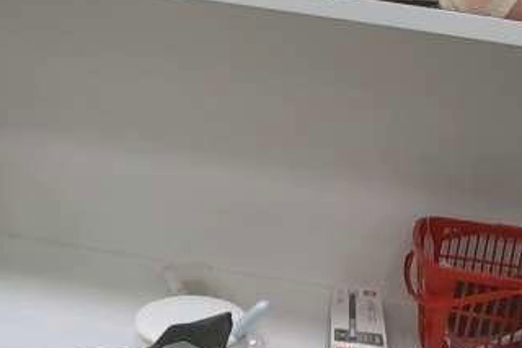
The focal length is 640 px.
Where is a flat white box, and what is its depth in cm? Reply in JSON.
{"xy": [361, 325], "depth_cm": 66.4}
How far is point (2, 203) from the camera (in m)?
0.810
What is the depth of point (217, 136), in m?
0.772
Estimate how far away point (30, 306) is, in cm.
65.0
